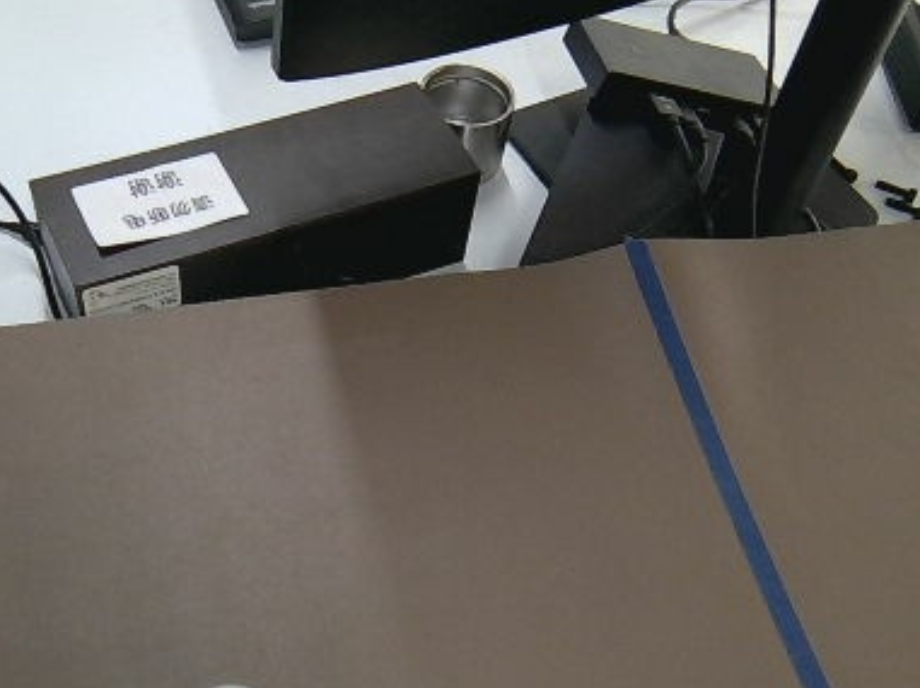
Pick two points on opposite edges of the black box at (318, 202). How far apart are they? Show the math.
Actual size ≈ 22.7 cm
Opposite edges: (56, 269), (473, 163)
Size in pixels = √((473 − 56)² + (269 − 163)²) = 430 px
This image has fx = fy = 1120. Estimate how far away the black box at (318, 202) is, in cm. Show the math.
Depth = focal length × actual size ÷ size in pixels = 1120 × 22.7 ÷ 430 = 59.1 cm
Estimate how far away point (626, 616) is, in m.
0.425
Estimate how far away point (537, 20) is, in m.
0.555
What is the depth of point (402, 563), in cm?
43.2
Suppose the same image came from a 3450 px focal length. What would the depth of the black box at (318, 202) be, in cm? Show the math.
Depth = focal length × actual size ÷ size in pixels = 3450 × 22.7 ÷ 430 = 182.1 cm
